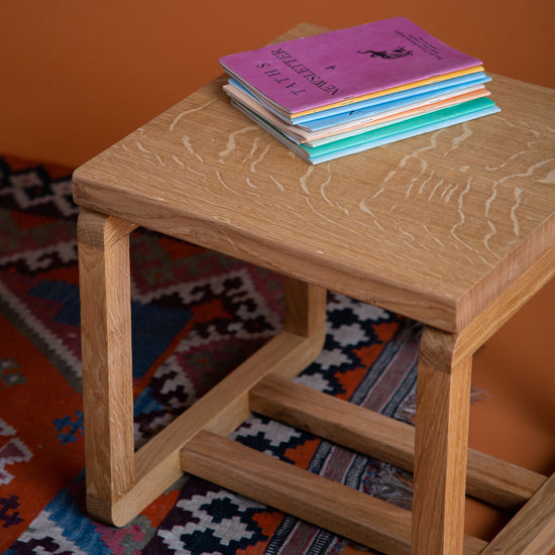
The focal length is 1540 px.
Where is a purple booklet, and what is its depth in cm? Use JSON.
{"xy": [345, 64], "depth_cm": 147.9}
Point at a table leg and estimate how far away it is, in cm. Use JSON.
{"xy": [105, 355], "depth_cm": 145.6}
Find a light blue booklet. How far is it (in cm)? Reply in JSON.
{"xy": [383, 132], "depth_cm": 143.2}
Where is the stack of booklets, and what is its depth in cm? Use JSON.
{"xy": [357, 88], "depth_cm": 142.3}
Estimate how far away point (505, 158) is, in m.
1.413
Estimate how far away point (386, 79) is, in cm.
143.6
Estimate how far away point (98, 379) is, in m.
1.471
